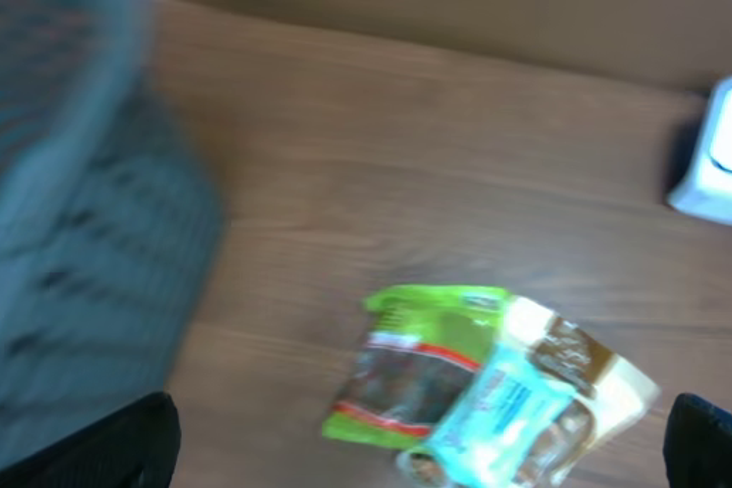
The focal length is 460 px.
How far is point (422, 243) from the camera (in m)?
0.503
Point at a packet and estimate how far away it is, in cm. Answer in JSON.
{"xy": [430, 342], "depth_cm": 42.8}
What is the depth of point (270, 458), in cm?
44.6
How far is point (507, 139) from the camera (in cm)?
53.6
